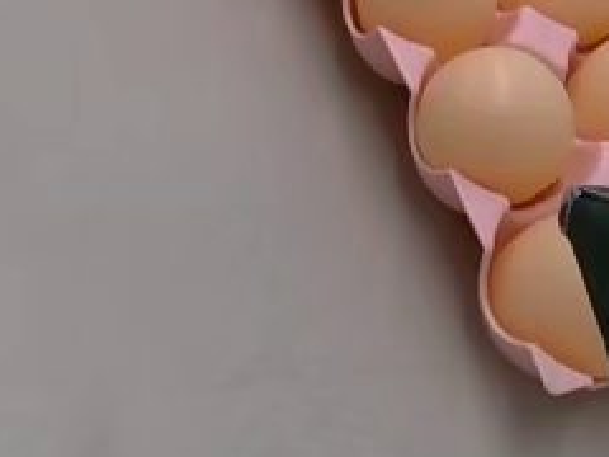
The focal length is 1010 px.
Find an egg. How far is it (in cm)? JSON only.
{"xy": [496, 110], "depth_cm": 24.1}
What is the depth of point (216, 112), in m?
0.277
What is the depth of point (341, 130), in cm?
28.4
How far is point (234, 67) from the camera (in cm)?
28.9
